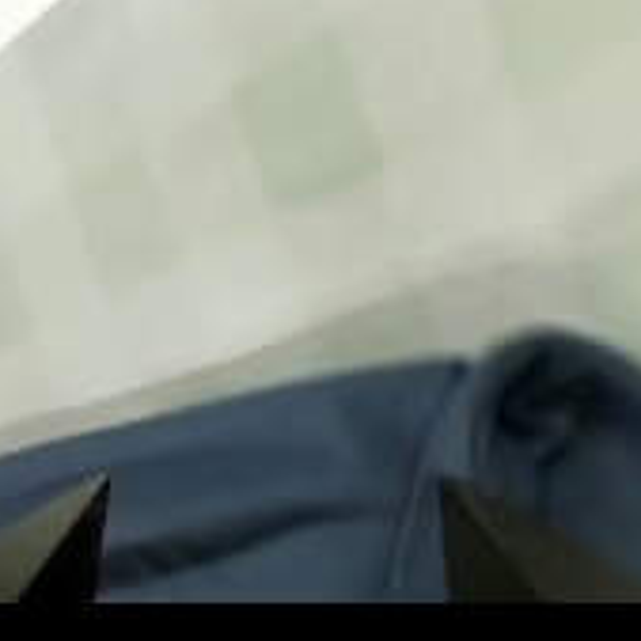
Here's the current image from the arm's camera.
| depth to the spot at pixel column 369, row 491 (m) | 0.257 |
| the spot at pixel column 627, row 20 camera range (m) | 0.195 |
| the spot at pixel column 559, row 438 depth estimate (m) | 0.224 |
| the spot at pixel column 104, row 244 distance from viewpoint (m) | 0.290 |
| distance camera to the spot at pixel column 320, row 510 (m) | 0.267 |
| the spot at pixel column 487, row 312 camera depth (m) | 0.226 |
